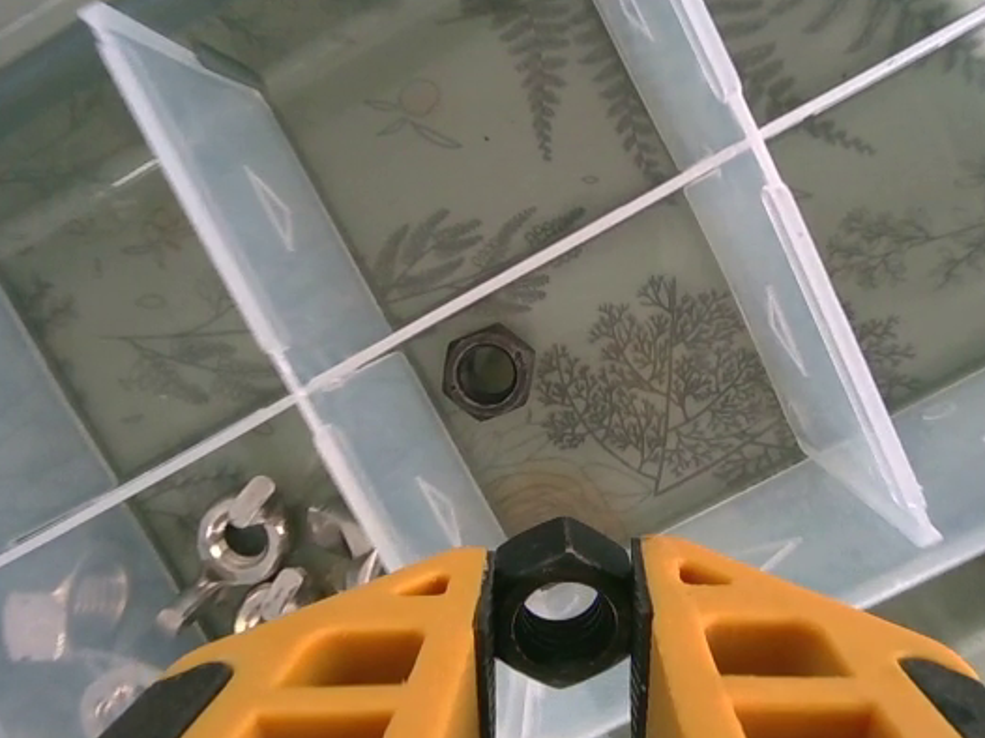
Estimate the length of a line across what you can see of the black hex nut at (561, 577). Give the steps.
Actual span ≈ 2.1 cm
Opposite edges: (561, 517), (561, 688)
Span in pixels = 688 - 517 = 171 px
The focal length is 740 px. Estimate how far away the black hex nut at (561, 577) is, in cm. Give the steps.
Distance from the camera = focal length · actual span / span in pixels = 740 · 2.1 / 171 = 9.1 cm
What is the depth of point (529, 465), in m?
0.164
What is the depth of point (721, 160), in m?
0.101
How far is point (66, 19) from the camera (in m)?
0.161
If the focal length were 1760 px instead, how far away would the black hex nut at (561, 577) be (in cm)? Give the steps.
Distance from the camera = focal length · actual span / span in pixels = 1760 · 2.1 / 171 = 21.6 cm
